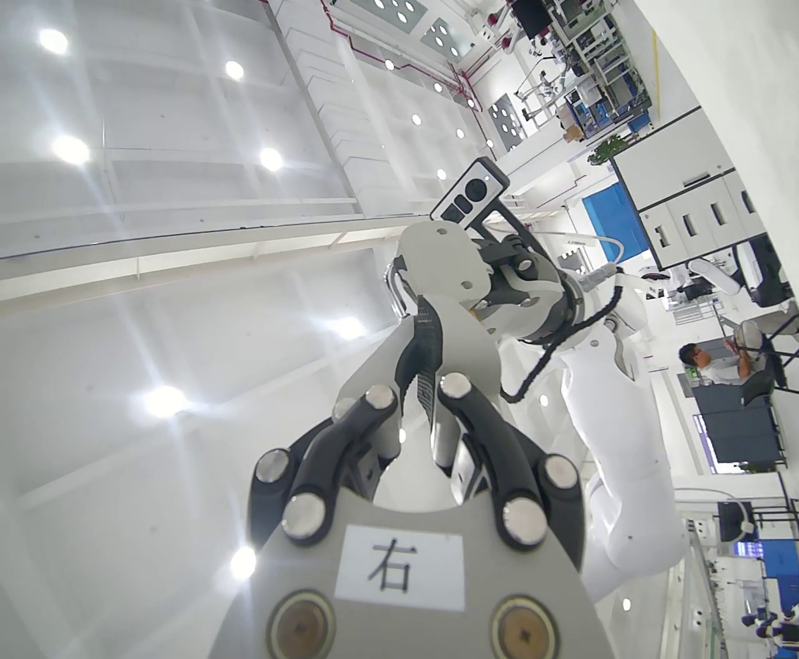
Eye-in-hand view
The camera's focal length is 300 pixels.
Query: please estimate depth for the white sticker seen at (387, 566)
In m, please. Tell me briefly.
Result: About 0.05 meters.
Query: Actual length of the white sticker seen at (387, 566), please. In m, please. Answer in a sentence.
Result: It's 0.02 meters long.
